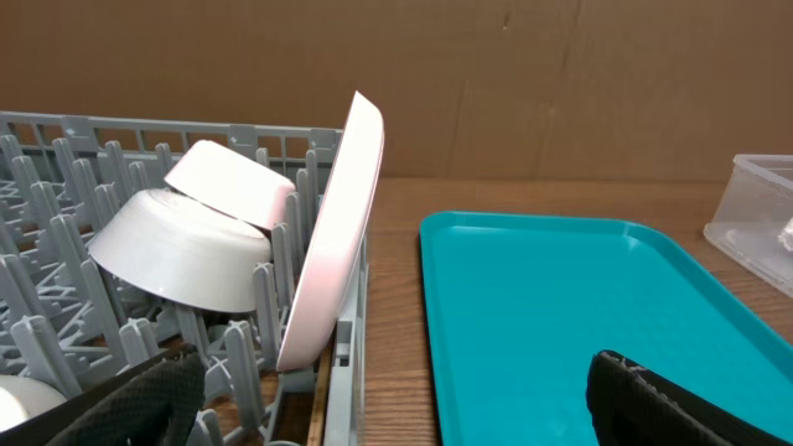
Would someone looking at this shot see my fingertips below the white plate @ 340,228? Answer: yes
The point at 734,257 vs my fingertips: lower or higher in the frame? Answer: higher
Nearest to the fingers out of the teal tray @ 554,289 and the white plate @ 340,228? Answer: the white plate
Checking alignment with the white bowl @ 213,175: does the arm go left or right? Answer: left
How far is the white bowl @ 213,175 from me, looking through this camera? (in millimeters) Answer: around 335 millimetres
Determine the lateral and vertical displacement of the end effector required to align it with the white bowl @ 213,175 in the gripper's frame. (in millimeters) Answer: left 153 millimetres and down 38 millimetres
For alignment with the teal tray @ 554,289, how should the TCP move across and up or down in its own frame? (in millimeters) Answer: right 156 millimetres and down 162 millimetres
